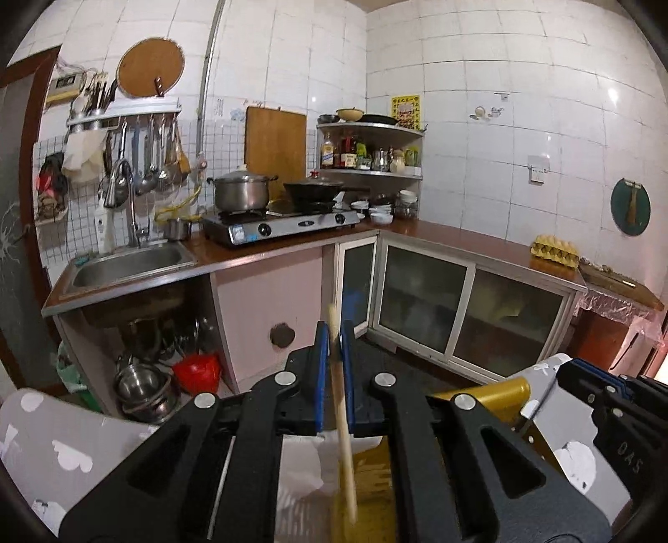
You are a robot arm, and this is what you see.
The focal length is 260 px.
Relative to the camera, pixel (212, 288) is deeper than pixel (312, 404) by 73.9 cm.
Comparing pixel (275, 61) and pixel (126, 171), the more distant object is pixel (275, 61).
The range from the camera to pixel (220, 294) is 85.1 cm.
